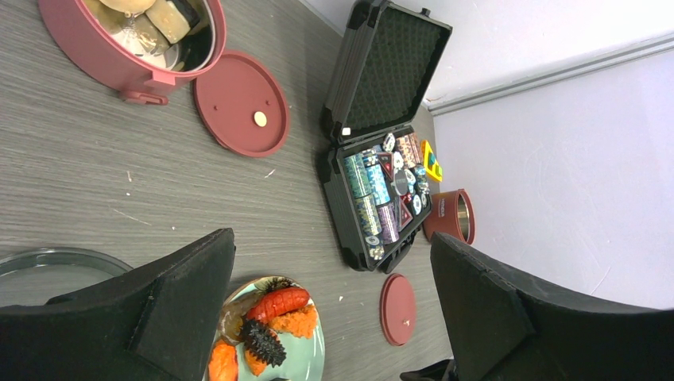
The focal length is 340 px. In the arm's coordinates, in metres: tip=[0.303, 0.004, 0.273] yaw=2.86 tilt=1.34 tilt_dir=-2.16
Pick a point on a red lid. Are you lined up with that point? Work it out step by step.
Red lid: at (237, 89)
Spot straight below the gripper: (103, 268)
Offset right in the picture ≈ 0.108 m
Offset up in the picture ≈ 0.241 m
Picture right, in the arm's axes = (cos(yaw), sin(yaw)) = (cos(2.86), sin(2.86)) = (-0.961, 0.278)
Picture up, in the arm's axes = (-sin(yaw), cos(yaw)) = (-0.278, -0.961)
Move = offset right × picture right + offset up × picture up = 0.108 × (-0.961, 0.278) + 0.241 × (-0.278, -0.961) = (-0.171, -0.202) m
New position = tip + move = (0.303, 0.004) + (-0.171, -0.202) = (0.132, -0.198) m
Distance to move = √((-0.171)² + (-0.202)²) = 0.265 m
Lined up (within 0.02 m)? 0.265 ≥ 0.02, so no
